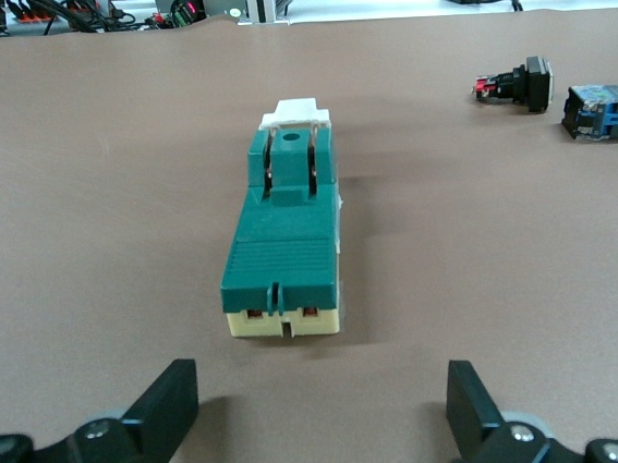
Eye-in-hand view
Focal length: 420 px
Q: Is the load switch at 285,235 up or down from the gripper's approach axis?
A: Shift up.
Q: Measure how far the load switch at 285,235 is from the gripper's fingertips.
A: I estimate 6.2 cm.
